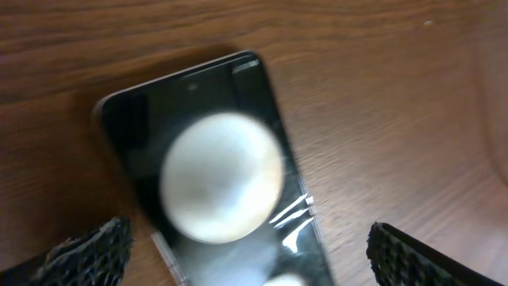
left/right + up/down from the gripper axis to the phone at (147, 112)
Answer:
0.037 metres left, then 0.042 metres up
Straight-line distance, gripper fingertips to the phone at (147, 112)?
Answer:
0.058 metres
